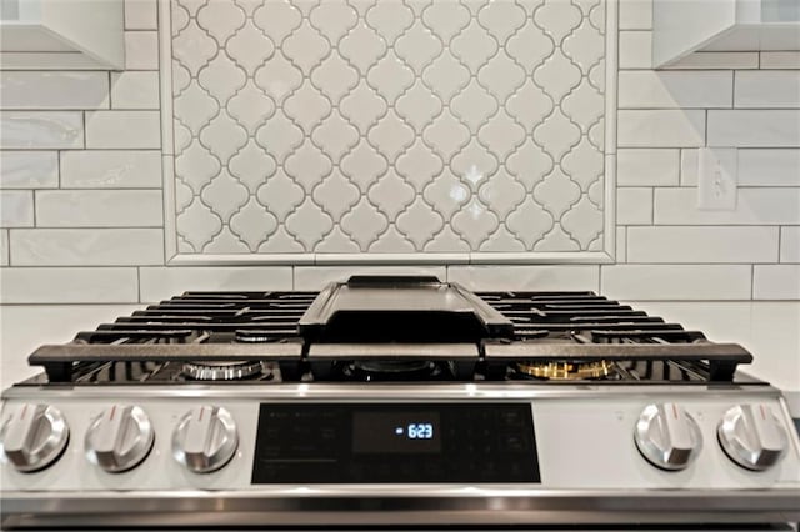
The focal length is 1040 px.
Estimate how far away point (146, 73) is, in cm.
177.5
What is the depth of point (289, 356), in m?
1.166
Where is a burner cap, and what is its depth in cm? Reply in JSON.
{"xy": [566, 370], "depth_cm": 119.7}
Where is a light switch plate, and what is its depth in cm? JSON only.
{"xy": [718, 179], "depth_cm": 180.8}
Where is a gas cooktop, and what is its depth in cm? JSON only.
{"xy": [389, 337], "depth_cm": 122.8}
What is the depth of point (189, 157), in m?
1.789
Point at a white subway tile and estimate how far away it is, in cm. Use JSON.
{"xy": [86, 246], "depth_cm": 179.3}
